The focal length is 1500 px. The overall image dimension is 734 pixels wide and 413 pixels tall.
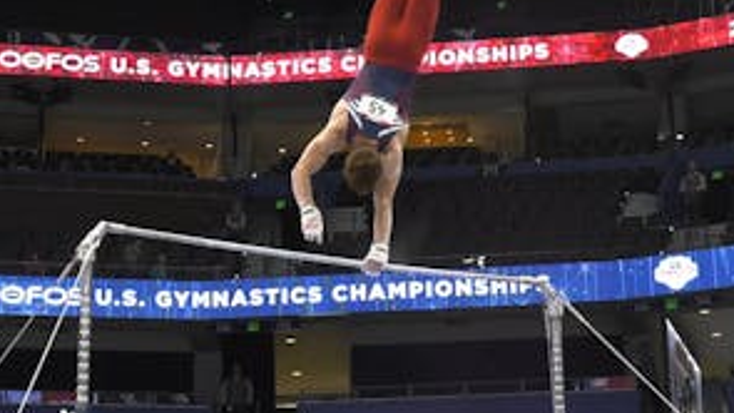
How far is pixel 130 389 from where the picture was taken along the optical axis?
113ft

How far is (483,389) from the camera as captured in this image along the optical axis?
111 ft

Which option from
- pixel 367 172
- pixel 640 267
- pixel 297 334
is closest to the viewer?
pixel 367 172

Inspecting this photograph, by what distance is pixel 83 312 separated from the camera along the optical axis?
1097 centimetres

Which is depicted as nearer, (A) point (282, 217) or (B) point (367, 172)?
(B) point (367, 172)

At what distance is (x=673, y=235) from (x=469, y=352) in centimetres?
621

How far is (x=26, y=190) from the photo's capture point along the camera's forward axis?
3371cm

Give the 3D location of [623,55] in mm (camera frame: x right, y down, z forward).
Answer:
(5538, -3247, 32446)

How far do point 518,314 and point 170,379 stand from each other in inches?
327

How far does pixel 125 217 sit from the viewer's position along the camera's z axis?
113 ft

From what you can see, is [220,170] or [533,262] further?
[220,170]

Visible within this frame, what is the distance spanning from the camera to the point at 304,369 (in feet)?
120

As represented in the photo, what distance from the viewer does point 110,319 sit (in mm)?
29981

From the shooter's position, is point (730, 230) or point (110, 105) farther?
point (110, 105)

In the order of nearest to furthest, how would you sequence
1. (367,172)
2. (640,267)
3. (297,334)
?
1. (367,172)
2. (640,267)
3. (297,334)

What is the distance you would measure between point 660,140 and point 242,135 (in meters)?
9.76

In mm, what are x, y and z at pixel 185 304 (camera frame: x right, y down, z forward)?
(-3648, 1977, 30092)

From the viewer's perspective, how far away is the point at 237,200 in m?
34.3

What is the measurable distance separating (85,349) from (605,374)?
80.5 feet

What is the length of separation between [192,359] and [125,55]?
23.5 feet

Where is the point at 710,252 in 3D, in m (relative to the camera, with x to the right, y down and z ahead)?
(6.65, 0.89, 28.89)

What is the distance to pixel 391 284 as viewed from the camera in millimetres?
29768

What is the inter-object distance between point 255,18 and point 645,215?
11.1 metres
